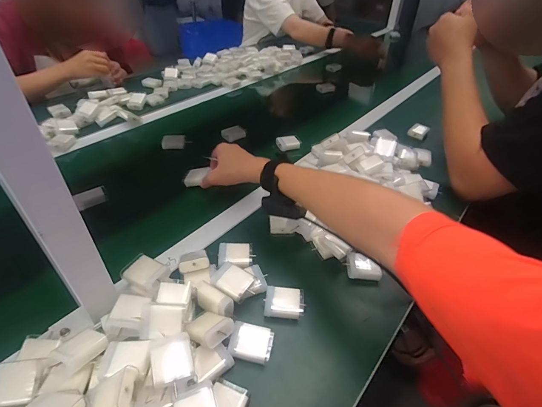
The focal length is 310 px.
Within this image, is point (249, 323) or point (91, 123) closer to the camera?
point (249, 323)

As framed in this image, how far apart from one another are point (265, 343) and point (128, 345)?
15.7cm

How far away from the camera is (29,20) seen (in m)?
0.902

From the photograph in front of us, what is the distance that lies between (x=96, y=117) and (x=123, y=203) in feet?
1.328

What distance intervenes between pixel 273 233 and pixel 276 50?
1.014 meters

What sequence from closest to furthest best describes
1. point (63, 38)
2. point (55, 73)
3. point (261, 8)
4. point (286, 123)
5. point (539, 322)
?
point (539, 322) → point (55, 73) → point (63, 38) → point (261, 8) → point (286, 123)

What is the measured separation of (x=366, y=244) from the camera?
367mm

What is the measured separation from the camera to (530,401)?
217 mm

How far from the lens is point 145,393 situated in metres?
0.321

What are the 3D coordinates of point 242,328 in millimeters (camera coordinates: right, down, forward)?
(-36, 156, 386)

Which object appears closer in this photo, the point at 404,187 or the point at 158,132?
the point at 404,187

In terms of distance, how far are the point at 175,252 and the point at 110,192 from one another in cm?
73.6

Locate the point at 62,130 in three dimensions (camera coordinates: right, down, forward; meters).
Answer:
(-0.491, -0.171, 0.749)

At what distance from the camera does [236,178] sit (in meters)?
0.527

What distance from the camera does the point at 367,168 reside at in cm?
58.4

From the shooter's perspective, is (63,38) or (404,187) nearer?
(404,187)

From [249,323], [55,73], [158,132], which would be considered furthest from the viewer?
[158,132]

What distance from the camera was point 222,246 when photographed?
48.8 centimetres

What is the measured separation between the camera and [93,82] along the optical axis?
1048mm

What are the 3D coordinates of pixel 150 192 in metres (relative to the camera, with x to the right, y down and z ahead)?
(-0.455, -0.040, 1.193)

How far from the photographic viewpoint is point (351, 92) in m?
2.050

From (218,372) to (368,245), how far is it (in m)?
0.223

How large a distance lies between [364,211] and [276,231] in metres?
0.208
